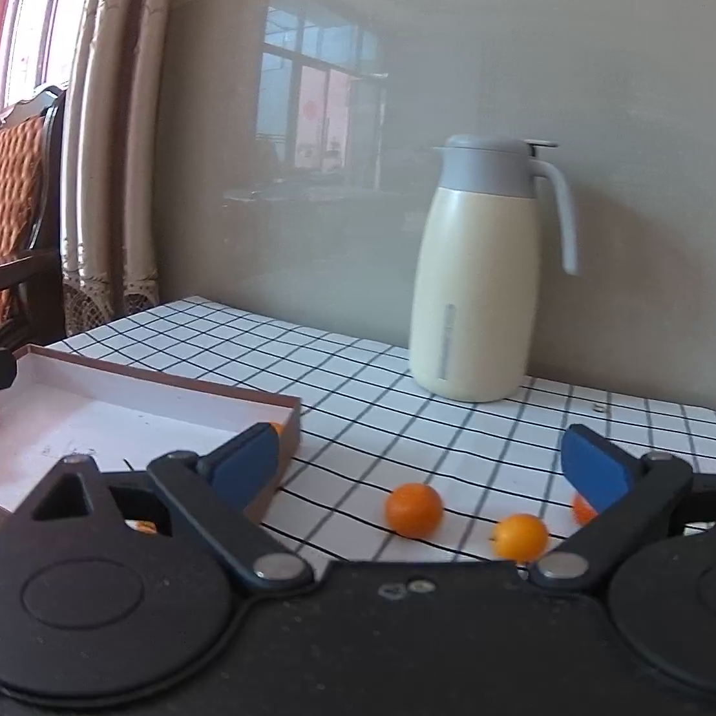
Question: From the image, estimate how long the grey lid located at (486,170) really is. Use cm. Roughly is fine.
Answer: 9 cm

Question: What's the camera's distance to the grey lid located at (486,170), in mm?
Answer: 454 mm

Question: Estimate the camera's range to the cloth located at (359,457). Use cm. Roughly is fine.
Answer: 40 cm

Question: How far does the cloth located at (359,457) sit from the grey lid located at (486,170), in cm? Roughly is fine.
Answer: 29 cm

